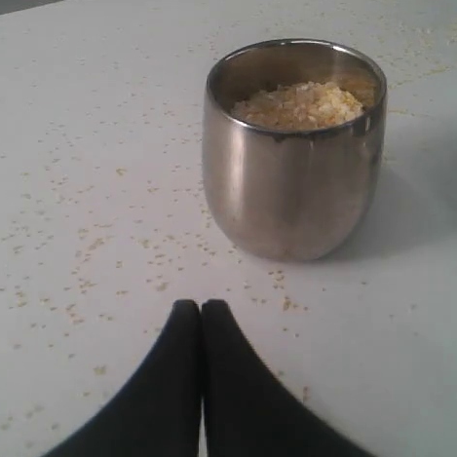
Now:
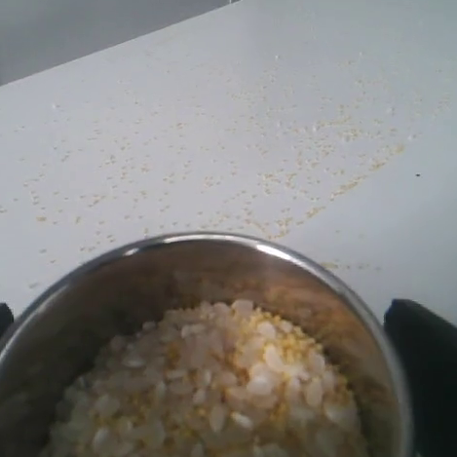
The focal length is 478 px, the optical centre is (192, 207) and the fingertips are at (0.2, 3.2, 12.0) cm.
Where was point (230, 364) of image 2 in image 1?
[315, 103]
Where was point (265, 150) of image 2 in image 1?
[383, 40]
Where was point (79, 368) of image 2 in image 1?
[243, 98]
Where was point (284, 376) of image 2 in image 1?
[338, 110]
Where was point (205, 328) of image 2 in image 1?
[306, 89]
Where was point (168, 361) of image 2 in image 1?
[285, 99]
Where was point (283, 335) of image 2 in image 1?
[345, 97]
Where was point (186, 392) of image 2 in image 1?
[291, 108]
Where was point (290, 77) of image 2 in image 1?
out of view
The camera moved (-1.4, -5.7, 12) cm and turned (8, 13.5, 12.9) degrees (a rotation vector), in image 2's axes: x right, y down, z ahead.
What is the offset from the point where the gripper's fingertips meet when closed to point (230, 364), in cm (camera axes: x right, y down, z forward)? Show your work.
Same point in image 1: (315, 103)
Lens distortion: small
Without the rotation = (315, 103) rotated by (-8, -13.5, -12.9) degrees = (182, 162)
Shift in y = 162 - 364 = -202 px
Pixels from centre = 162 - 207 = -45 px
Depth = (focal length · move down - pixels from centre · move ahead) / shift = (478 · (-5.7) - (-45) · 12) / (-202) = (-2724.6 - (-540)) / (-202) = -2184.6 / (-202) = 10.8 cm
Right of the camera = (x - centre x) · depth / focal length = (230 - 192) · 10.8 / 478 = 0.9 cm
Down from the camera = (y - centre y) · depth / focal length = (364 - 207) · 10.8 / 478 = 3.5 cm
From the fingertips = (right, down, depth) - fingertips = (0.9, 3.5, 10.8) - (0.2, 3.2, 12.0) = (0.7, 0.3, -1.2) cm
Would closing now pinch that exact spot? yes
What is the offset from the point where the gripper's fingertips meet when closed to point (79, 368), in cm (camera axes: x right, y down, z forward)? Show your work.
Same point in image 1: (243, 98)
Lens distortion: small
Without the rotation = (243, 98) rotated by (-8, -13.5, -12.9) degrees = (113, 170)
Shift in y = 170 - 368 = -198 px
Pixels from centre = 170 - 207 = -37 px
Depth = (focal length · move down - pixels from centre · move ahead) / shift = (478 · (-5.7) - (-37) · 12) / (-198) = (-2724.6 - (-444)) / (-198) = -2280.6 / (-198) = 11.5 cm
Right of the camera = (x - centre x) · depth / focal length = (79 - 192) · 11.5 / 478 = -2.7 cm
Down from the camera = (y - centre y) · depth / focal length = (368 - 207) · 11.5 / 478 = 3.9 cm
From the fingertips = (right, down, depth) - fingertips = (-2.7, 3.9, 11.5) - (0.2, 3.2, 12.0) = (-2.9, 0.7, -0.5) cm
Would closing now pinch that exact spot? maybe
